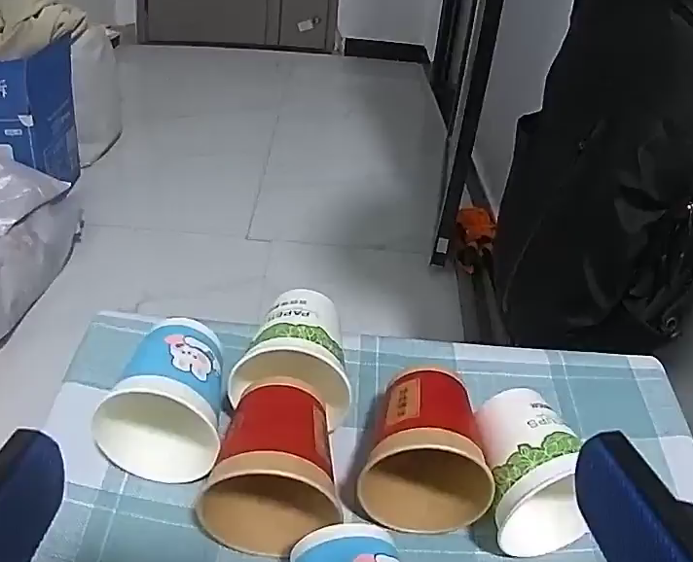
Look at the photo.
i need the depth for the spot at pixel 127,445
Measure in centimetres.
32.3 centimetres.

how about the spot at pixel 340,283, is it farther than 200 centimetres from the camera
No.

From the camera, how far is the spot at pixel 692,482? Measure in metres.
That's 0.349 metres.

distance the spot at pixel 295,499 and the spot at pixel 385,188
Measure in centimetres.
About 125.1 centimetres.

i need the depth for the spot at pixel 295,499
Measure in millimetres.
Maybe 318 millimetres.

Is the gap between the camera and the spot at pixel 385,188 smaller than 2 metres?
Yes.

